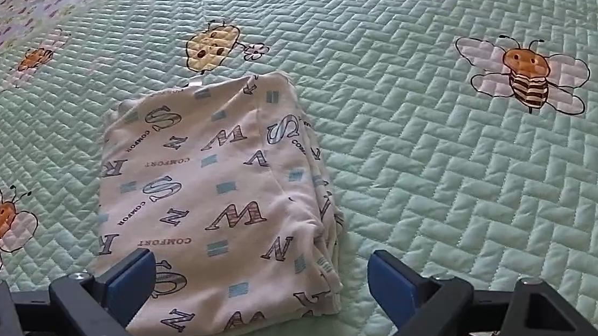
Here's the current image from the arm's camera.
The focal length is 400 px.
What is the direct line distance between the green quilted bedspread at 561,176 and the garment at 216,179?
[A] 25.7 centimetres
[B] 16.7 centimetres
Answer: [A] 25.7 centimetres
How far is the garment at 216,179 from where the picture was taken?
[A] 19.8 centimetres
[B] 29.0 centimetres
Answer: [B] 29.0 centimetres
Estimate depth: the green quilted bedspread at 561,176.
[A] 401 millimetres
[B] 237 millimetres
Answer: [B] 237 millimetres
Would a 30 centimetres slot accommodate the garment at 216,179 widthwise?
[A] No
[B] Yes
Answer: [B] Yes
